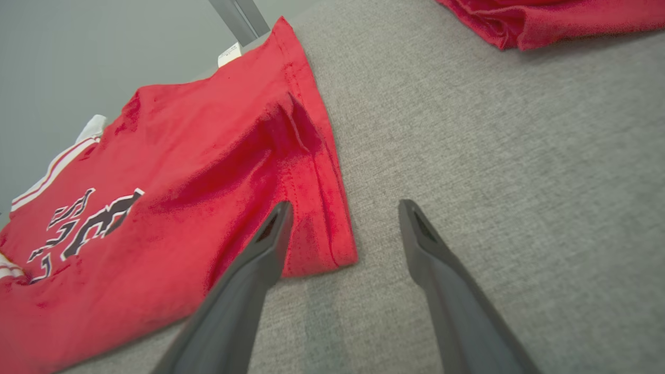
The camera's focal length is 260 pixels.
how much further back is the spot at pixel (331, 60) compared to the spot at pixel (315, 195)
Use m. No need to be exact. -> 0.07 m.
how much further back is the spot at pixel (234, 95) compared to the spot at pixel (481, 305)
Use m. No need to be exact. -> 0.14 m.
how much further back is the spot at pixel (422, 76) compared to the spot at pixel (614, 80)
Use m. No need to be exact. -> 0.04 m.
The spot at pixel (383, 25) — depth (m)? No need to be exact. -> 0.19 m.
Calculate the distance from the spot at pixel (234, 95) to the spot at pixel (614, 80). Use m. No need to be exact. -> 0.22 m.
